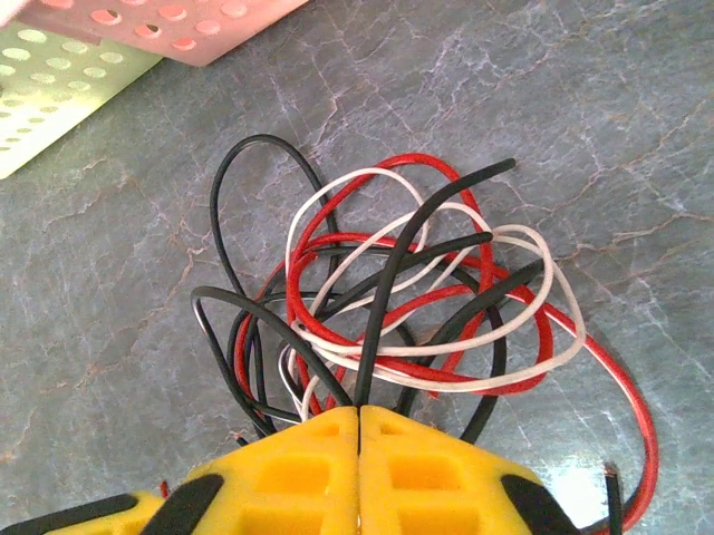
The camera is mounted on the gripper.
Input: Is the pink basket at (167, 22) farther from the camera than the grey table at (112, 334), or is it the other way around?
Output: The grey table.
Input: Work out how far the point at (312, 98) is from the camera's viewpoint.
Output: Approximately 7 inches.
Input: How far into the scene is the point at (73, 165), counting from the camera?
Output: Approximately 10 inches.
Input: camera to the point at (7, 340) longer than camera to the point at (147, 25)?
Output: Yes.
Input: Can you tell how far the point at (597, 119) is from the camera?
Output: Approximately 5 inches.
